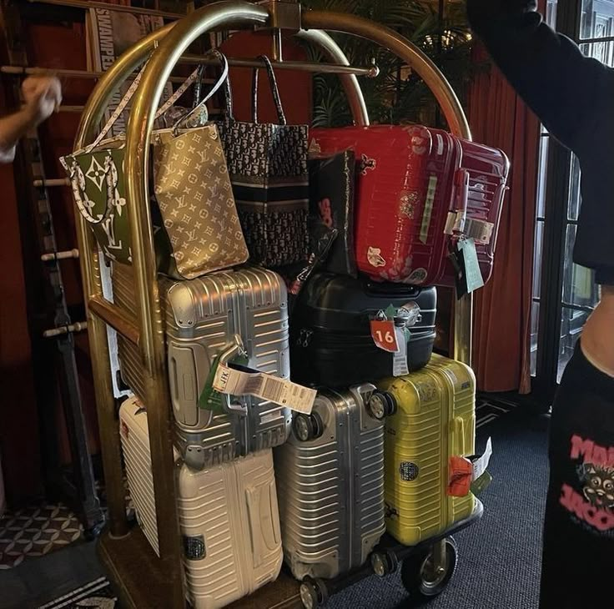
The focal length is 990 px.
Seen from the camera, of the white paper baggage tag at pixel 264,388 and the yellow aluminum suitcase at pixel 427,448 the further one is the yellow aluminum suitcase.
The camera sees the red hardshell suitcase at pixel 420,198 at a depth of 230 cm.
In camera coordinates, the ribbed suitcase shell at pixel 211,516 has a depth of 234 cm.
